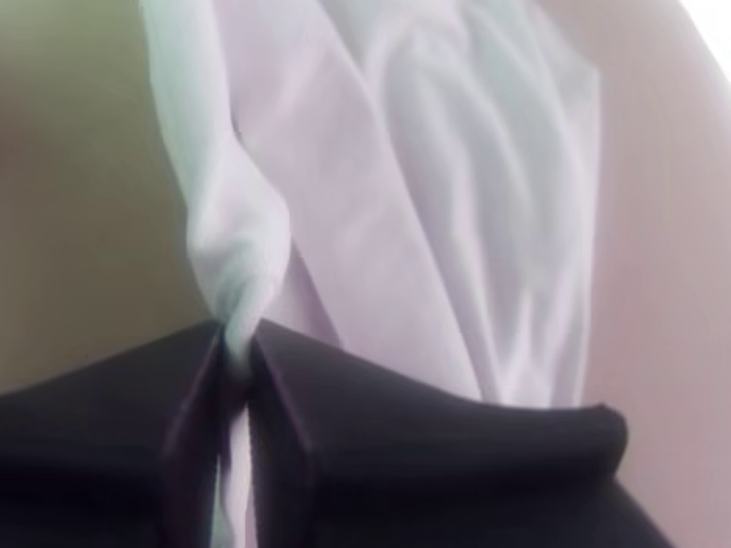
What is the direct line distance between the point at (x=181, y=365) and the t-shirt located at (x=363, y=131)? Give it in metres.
0.190 m
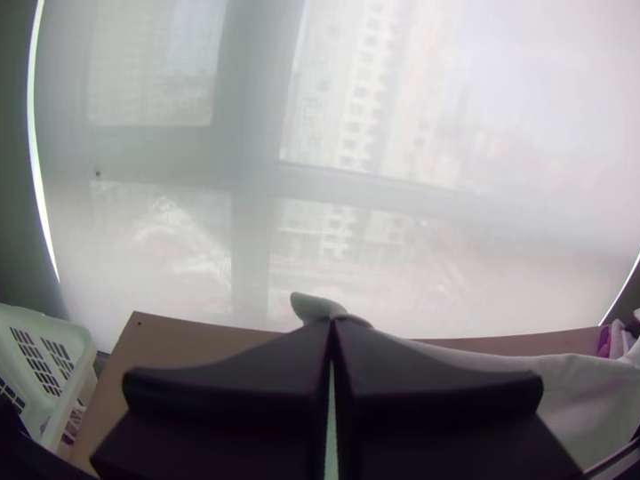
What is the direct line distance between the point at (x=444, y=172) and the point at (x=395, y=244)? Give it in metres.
0.174 m
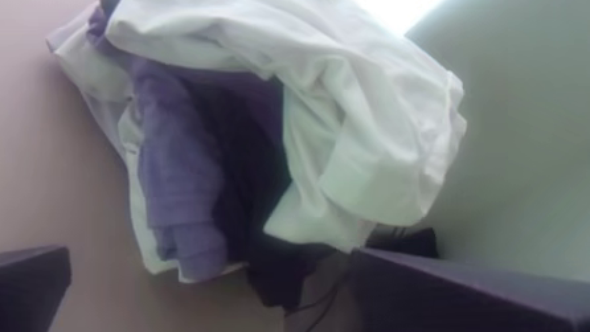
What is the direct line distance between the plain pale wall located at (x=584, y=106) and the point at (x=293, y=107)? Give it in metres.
1.174 m
